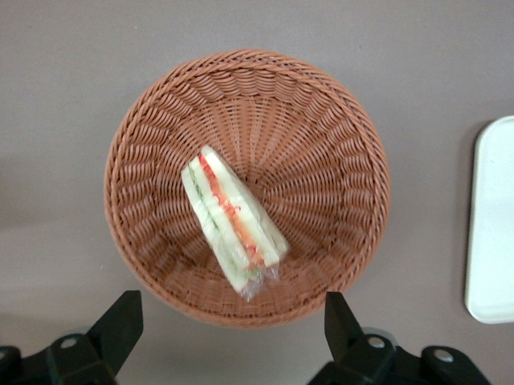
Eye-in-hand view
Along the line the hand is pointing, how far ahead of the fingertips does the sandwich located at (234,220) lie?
12.1 cm
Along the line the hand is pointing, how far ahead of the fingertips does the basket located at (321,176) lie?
20.1 cm
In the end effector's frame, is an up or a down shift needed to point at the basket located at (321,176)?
Up
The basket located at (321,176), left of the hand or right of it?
Right
